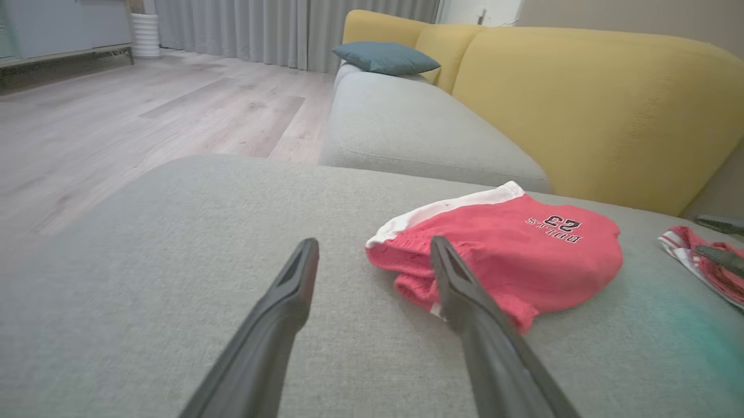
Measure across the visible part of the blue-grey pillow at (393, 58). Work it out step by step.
Physical span ≈ 57.2 cm
Endpoints: (338, 56), (435, 60)
Span in the image = √((435 − 338)² + (60 − 56)²) = 97 px
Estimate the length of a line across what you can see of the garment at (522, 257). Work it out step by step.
Physical span ≈ 22.0 cm
Endpoints: (379, 229), (614, 276)
Span in the image = √((614 − 379)² + (276 − 229)²) = 240 px
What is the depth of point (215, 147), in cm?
125.2
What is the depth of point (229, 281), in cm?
22.3
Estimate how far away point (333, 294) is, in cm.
22.7
